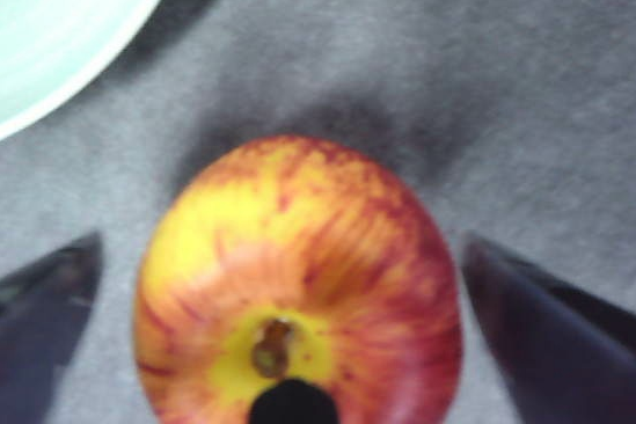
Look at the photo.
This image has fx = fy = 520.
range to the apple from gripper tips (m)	0.04
